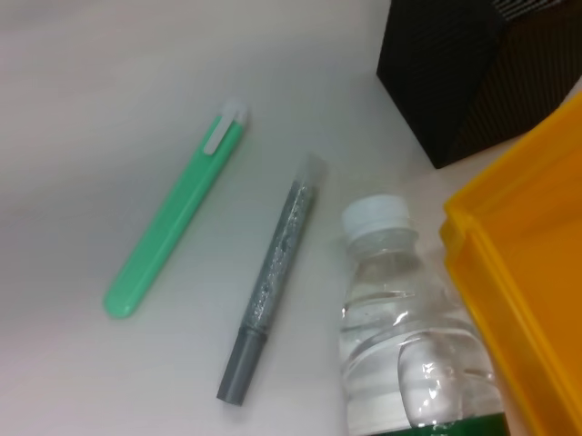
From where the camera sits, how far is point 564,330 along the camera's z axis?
266 millimetres

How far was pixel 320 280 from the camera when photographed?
0.276m

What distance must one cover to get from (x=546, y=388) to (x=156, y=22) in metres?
0.288

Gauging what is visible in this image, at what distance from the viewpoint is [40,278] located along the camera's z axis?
0.900 feet

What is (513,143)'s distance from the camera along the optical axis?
308mm

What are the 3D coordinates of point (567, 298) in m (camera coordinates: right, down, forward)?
(0.133, 0.039, 0.272)

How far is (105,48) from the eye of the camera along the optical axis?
33.1cm

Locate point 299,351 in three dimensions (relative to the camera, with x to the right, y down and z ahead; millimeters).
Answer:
(1, 63, 262)

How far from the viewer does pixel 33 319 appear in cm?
26.6

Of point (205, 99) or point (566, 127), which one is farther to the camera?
point (205, 99)

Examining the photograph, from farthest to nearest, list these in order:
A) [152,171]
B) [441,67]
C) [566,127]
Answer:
[152,171] → [441,67] → [566,127]

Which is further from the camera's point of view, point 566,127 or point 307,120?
point 307,120

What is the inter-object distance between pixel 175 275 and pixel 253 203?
0.055m

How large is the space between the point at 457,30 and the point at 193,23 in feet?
0.565

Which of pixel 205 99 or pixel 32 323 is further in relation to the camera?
pixel 205 99

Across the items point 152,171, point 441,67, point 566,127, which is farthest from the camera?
point 152,171

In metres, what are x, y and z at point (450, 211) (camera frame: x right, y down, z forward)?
(0.062, -0.003, 0.224)

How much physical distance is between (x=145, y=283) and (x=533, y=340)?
17.3 centimetres

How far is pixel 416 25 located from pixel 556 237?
0.421 feet

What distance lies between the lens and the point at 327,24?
34.0 centimetres

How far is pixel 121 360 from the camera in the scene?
0.259m

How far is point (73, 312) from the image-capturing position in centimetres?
26.8

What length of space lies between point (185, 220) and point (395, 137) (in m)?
0.124
